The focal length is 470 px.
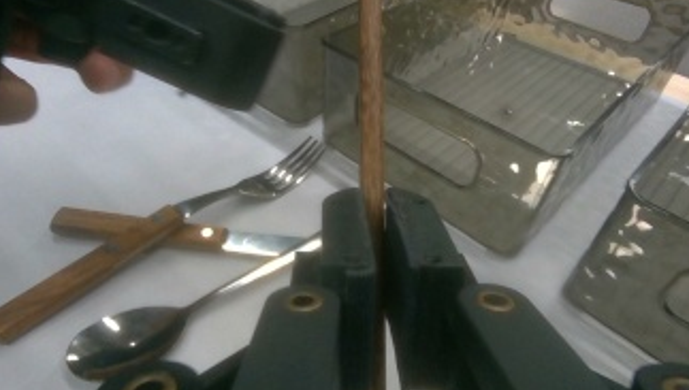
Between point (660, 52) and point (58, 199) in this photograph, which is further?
point (660, 52)

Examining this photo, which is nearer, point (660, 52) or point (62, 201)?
point (62, 201)

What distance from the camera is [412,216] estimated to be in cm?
8.8

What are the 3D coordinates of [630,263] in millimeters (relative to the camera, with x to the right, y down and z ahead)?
(124, 30, 203)

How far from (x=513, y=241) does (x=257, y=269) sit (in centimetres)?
13.7

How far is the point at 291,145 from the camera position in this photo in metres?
0.323

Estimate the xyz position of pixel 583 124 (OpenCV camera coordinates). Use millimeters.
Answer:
(181, -53, 355)

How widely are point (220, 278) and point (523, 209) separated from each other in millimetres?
158

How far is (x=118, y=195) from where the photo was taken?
0.915ft

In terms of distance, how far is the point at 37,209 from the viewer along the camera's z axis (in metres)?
0.267

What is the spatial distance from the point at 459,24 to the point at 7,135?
1.158 ft

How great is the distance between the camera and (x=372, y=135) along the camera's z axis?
9.7cm

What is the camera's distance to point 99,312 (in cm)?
22.1

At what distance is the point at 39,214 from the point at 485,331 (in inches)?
11.16

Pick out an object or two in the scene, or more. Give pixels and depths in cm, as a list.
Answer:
- chopstick [370,88]: 10.0 cm
- wooden-handled knife [131,229]: 23.8 cm
- fork [257,186]: 28.6 cm

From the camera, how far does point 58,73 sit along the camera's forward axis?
1.215 ft

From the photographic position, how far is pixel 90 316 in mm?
220

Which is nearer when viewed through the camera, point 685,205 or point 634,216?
point 634,216
